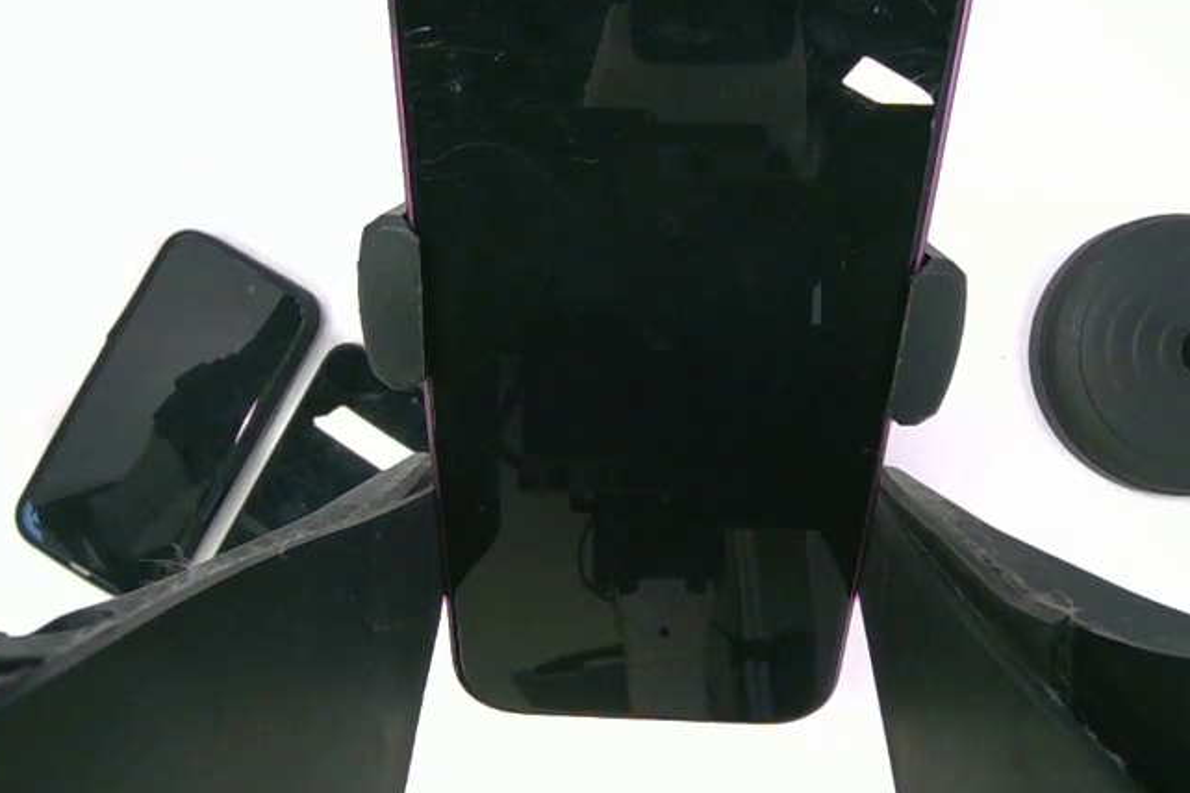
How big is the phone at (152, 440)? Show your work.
Physical size ≈ 15.3 cm
Opposite edges: (78, 572), (255, 259)
Size in the image = √((255 - 78)² + (572 - 259)²) = 360 px
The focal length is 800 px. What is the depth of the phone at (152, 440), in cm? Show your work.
Depth = focal length × physical size / size in the image = 800 × 15.3 / 360 = 34.0 cm
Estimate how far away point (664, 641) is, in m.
0.133
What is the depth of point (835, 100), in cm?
9.7
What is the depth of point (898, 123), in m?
0.098
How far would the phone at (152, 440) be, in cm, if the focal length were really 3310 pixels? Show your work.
Depth = focal length × physical size / size in the image = 3310 × 15.3 / 360 = 140.7 cm
